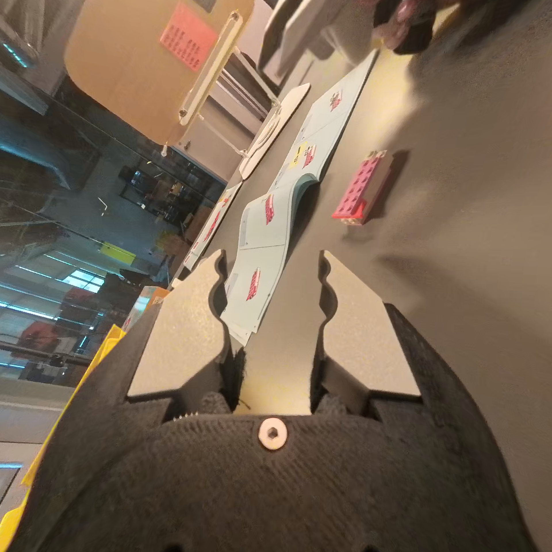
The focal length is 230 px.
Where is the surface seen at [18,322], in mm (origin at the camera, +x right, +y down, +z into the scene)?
(-4332, 780, 3893)

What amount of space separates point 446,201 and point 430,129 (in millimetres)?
71

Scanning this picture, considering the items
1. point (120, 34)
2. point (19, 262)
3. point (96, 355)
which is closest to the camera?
point (96, 355)

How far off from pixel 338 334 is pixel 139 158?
508.4cm

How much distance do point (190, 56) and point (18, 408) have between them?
137.16 inches

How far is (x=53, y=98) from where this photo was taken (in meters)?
2.803

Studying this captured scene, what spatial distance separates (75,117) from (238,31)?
4.405 m

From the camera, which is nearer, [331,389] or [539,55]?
[331,389]

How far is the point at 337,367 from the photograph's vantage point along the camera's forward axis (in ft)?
0.225

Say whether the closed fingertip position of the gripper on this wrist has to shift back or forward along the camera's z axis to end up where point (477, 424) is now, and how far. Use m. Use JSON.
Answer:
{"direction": "back", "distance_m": 0.097}

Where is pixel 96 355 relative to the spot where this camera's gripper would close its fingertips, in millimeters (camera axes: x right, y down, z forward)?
(-200, 104, 106)

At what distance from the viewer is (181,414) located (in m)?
0.063

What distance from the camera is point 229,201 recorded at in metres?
0.543

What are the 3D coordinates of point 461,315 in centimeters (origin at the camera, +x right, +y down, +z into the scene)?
(8.2, 1.8, 10.3)

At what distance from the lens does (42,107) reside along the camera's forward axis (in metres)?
2.833

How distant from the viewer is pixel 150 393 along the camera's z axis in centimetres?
6.1

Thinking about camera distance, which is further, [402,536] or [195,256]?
[195,256]

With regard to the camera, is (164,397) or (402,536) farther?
(164,397)

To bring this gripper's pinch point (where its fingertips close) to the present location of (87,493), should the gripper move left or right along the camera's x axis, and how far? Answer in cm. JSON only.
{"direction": "left", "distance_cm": 3.6}

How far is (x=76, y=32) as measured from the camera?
415 millimetres

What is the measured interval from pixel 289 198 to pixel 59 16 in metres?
4.533

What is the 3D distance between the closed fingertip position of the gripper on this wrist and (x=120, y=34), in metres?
0.578

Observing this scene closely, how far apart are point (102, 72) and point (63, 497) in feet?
2.110

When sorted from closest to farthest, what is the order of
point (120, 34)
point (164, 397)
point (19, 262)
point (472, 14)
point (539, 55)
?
1. point (164, 397)
2. point (539, 55)
3. point (472, 14)
4. point (120, 34)
5. point (19, 262)

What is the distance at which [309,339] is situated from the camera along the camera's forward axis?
6.51 inches

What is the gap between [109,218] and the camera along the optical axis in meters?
4.458

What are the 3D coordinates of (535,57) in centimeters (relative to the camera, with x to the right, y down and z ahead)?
(14.4, -12.1, 12.9)
